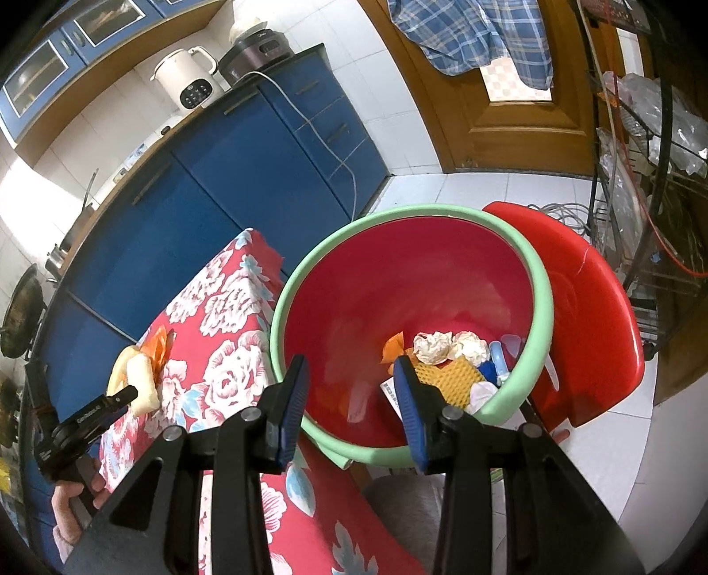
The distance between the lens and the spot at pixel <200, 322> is 32.5 cm.
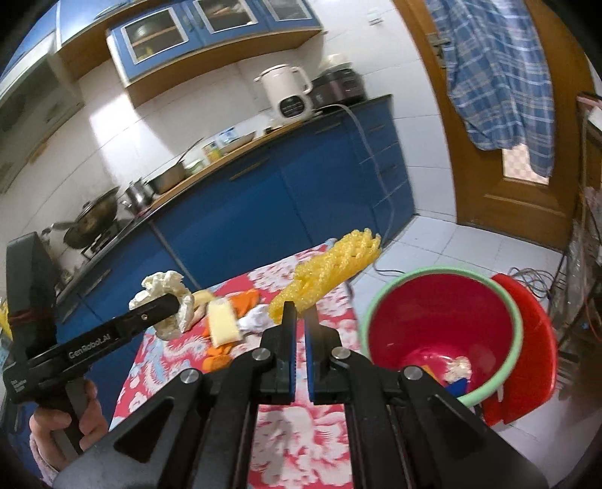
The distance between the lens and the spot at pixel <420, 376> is 6.3 cm.
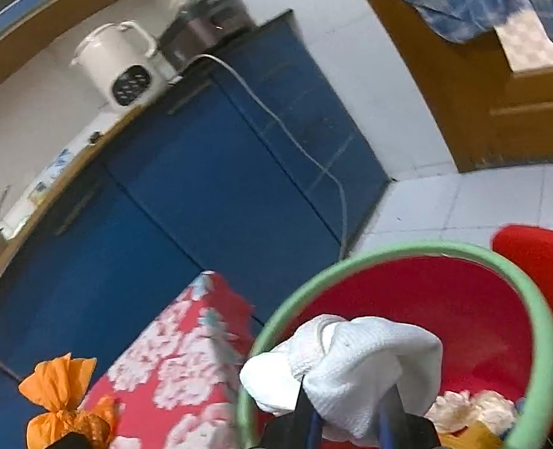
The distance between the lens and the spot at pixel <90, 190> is 74.0 cm.
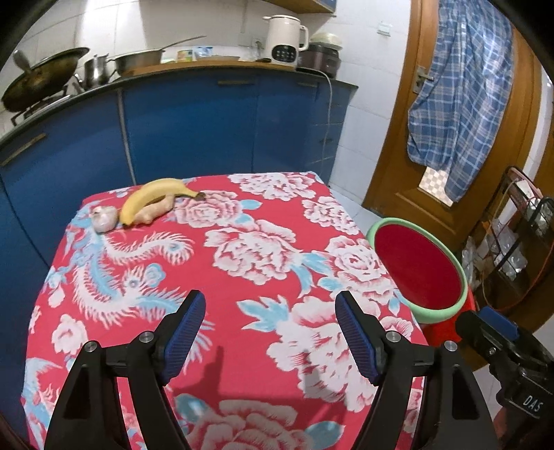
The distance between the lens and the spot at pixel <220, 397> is 15.6 cm.
